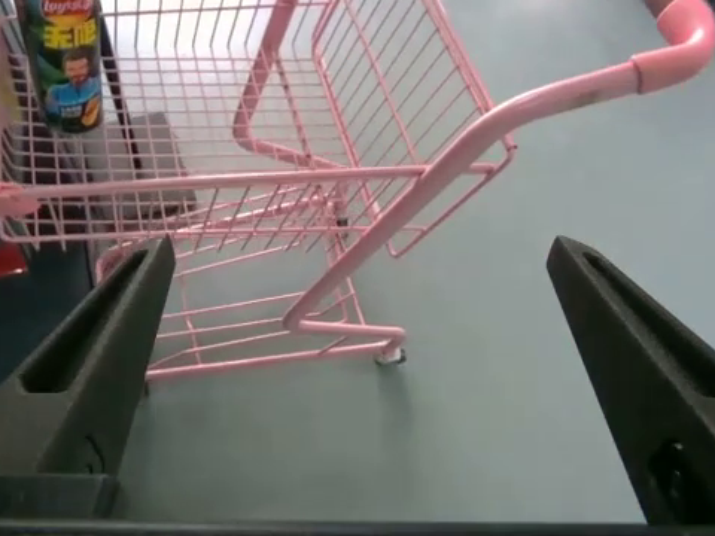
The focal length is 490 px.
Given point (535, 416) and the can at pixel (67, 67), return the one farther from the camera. Point (535, 416)
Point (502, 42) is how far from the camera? 185.1 centimetres
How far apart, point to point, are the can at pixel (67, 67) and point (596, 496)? 132.1 centimetres
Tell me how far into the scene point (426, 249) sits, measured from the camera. 133.9 centimetres
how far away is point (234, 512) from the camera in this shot 94.9 centimetres
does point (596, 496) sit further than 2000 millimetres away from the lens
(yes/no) No
